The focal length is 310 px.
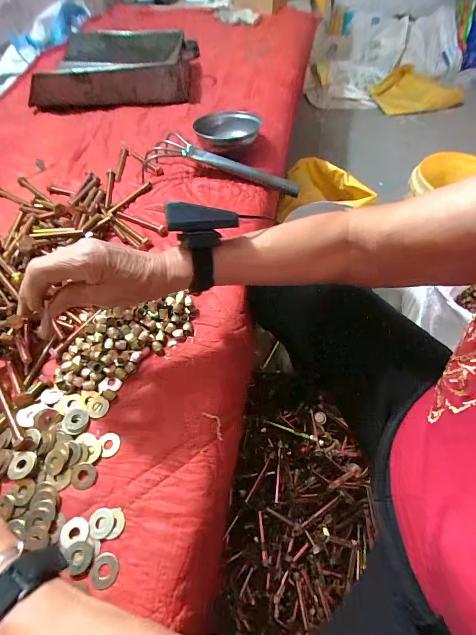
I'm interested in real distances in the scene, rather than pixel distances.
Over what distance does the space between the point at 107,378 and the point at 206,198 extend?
14.59 inches

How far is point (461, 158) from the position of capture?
3.580ft

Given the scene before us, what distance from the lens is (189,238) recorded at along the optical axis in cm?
29.4

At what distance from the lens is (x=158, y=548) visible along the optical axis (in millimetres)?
288

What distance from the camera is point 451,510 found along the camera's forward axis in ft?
0.742

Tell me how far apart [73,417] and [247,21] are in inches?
67.94

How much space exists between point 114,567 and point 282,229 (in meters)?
0.361

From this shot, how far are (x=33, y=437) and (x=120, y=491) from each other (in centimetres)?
11.3

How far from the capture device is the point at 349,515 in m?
0.563

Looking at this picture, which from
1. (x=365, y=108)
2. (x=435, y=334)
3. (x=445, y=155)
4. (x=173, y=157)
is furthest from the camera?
(x=365, y=108)

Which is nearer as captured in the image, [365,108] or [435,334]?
[435,334]

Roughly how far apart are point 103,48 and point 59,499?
3.978ft

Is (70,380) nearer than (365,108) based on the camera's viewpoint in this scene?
Yes

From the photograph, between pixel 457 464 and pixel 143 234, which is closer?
pixel 457 464

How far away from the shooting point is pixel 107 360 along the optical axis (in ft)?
1.237

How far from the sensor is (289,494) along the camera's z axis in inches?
20.03

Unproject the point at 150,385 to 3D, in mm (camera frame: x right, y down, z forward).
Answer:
(-106, 83, 374)

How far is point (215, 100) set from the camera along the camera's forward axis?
849 millimetres

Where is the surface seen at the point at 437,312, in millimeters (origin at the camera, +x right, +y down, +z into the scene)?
(307, -8, 472)

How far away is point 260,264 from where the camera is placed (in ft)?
1.050

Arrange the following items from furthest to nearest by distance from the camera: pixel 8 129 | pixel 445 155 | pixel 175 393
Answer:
pixel 445 155
pixel 8 129
pixel 175 393

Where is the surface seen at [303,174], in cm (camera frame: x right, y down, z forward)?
(22.9, -50.2, 107.6)

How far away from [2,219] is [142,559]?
563 millimetres
